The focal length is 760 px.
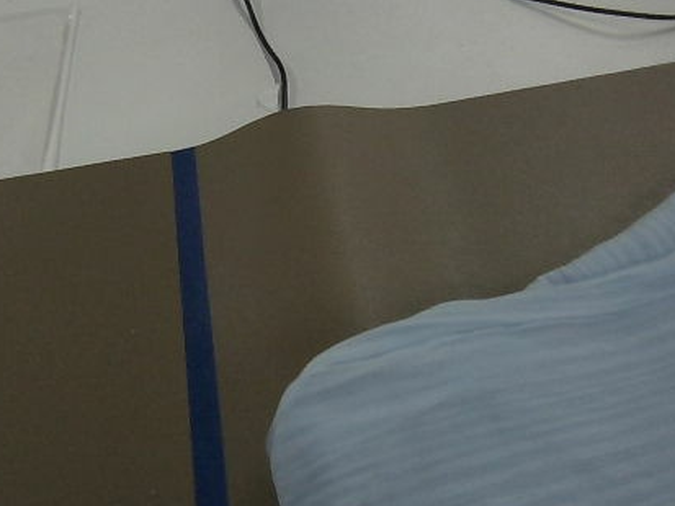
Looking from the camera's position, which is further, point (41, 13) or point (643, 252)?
point (41, 13)

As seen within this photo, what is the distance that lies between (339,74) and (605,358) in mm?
296

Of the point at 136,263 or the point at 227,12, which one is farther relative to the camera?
the point at 227,12

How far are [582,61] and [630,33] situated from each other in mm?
40

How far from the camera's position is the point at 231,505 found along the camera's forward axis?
22.7 centimetres

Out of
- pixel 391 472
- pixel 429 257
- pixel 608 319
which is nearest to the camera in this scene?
pixel 391 472

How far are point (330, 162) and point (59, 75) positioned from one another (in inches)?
10.97

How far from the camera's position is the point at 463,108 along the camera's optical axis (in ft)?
1.04

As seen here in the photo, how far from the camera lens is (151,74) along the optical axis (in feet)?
1.62

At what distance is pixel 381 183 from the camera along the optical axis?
29.5 cm

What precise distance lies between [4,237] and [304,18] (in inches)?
11.70

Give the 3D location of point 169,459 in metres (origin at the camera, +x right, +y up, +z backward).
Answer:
(-0.053, -0.065, -0.235)

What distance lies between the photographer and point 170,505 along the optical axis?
0.746ft

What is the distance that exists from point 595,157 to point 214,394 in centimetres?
17.0

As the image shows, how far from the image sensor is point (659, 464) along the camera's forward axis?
22.4 cm

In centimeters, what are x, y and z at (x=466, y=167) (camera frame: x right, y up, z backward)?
(5.0, 3.3, -29.9)

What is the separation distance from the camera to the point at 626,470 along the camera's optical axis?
0.22m

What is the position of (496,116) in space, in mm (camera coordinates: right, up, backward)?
(64, 55, -314)

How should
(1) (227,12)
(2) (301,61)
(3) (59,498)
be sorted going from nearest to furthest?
(3) (59,498)
(2) (301,61)
(1) (227,12)

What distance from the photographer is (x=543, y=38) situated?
1.626 ft

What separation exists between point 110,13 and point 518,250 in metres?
0.38

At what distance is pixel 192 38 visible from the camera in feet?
1.68

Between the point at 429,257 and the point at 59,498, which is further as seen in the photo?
the point at 429,257
